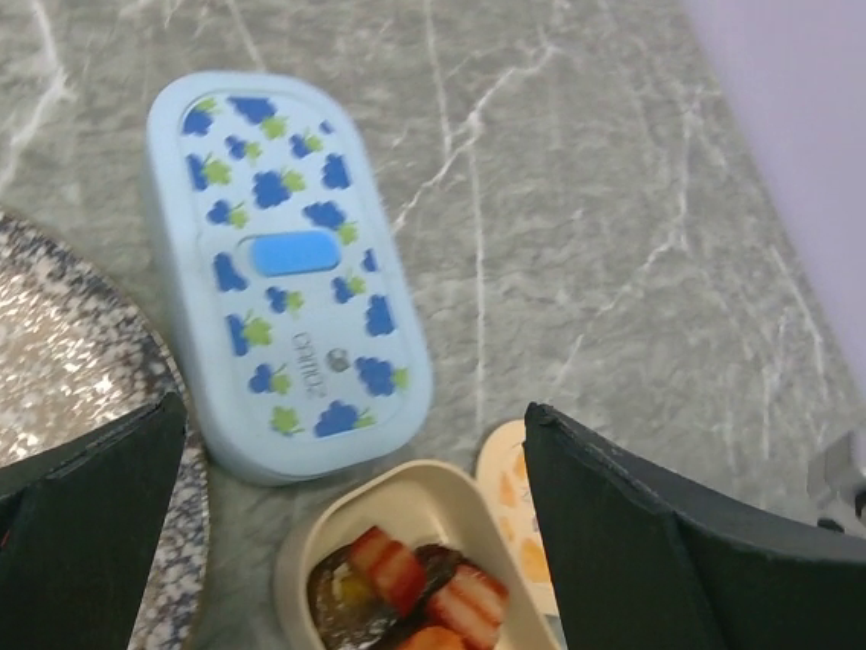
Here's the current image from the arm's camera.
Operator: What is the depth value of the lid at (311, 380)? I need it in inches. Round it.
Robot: Depth: 10 inches.
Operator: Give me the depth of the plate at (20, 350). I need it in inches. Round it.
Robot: 9 inches or so.
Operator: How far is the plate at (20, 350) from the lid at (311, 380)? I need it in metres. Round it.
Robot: roughly 0.12 metres
